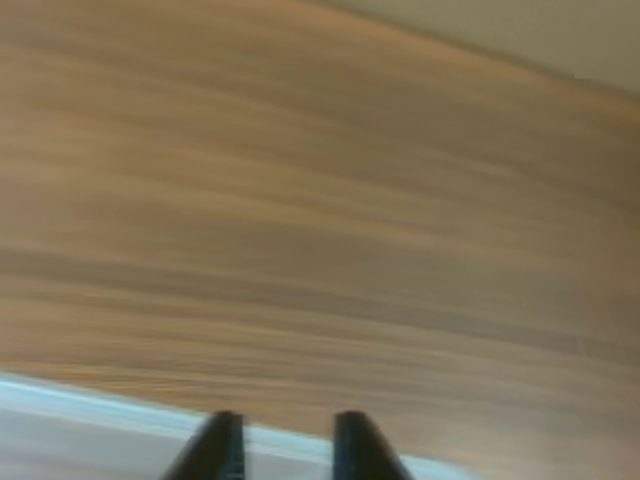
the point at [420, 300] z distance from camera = 44.1 cm.
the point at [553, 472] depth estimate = 43.4 cm.
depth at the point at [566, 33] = 55.0 cm.
